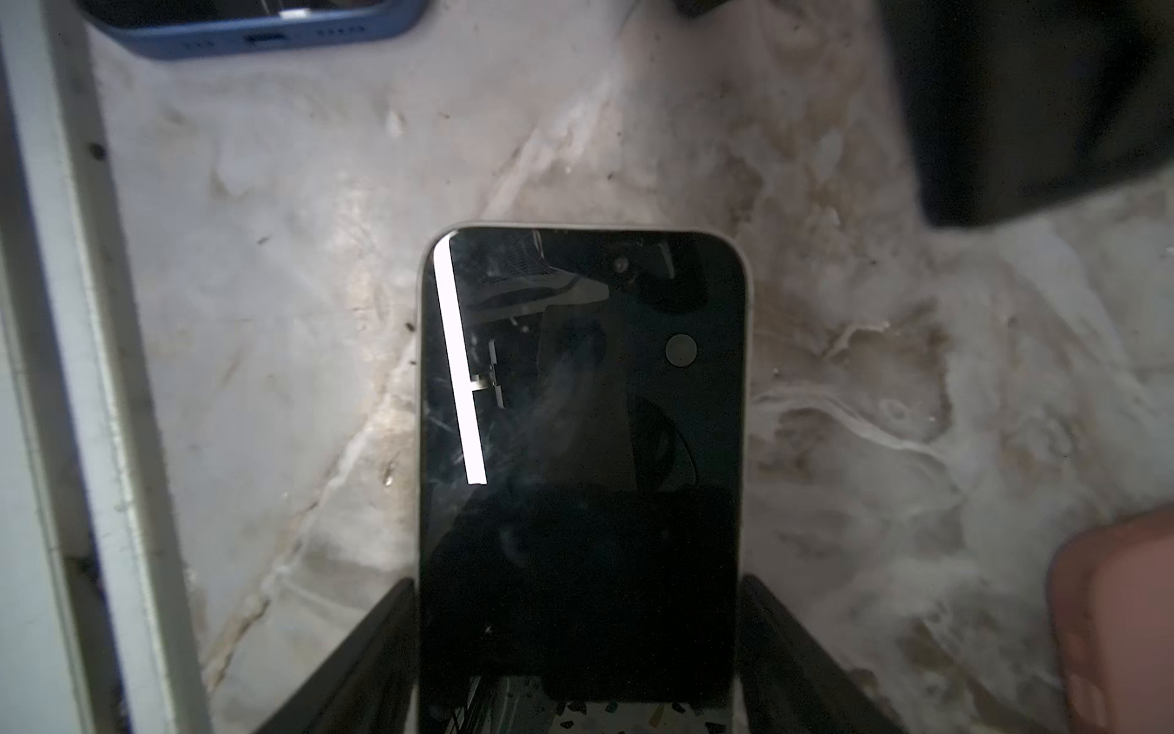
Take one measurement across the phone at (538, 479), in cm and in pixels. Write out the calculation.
True size: about 7.0 cm
Edges: (419, 478), (742, 481)
Apparent size = sqrt((742 - 419)^2 + (481 - 478)^2) = 323 px
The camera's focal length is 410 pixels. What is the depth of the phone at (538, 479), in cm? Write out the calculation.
Distance from the camera = focal length * true size / apparent size = 410 * 7.0 / 323 = 8.9 cm
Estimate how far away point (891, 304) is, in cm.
10.7
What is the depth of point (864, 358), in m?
0.107
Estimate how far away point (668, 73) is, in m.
0.101
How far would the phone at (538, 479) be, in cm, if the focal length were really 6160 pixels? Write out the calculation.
Distance from the camera = focal length * true size / apparent size = 6160 * 7.0 / 323 = 133.5 cm
